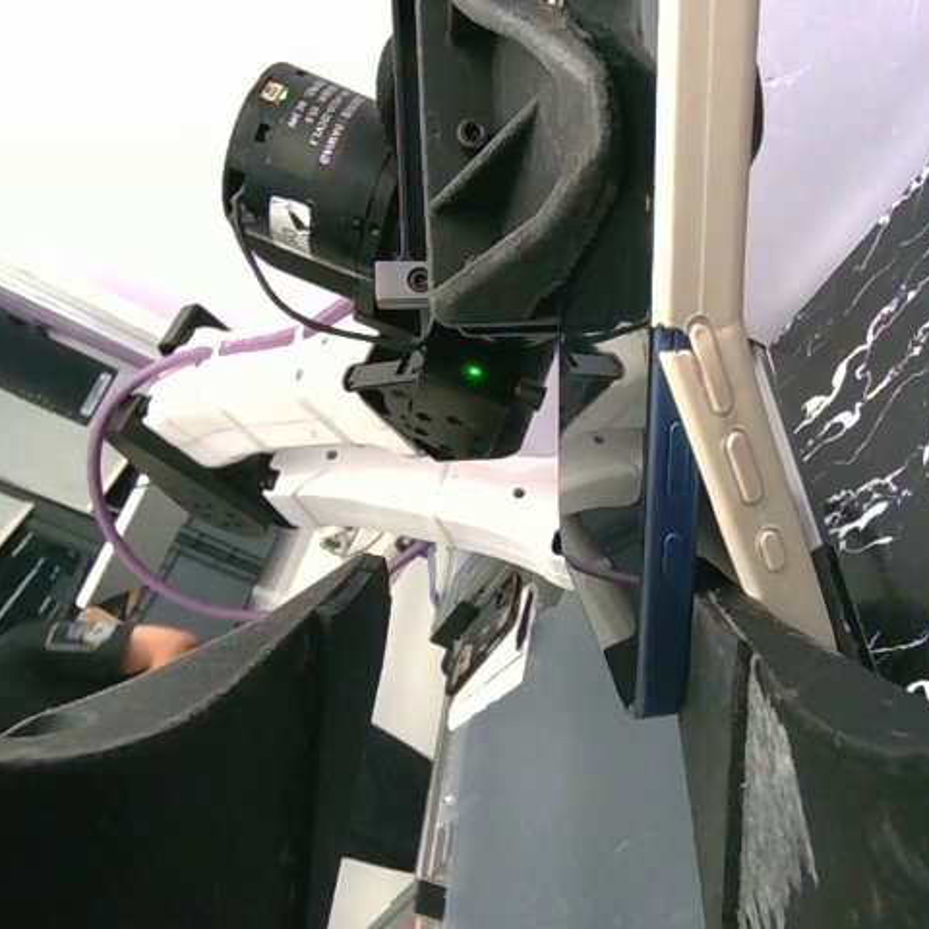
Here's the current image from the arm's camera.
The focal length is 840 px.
**Is the fingertip distance to the beige case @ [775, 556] shorter than 10cm?**
yes

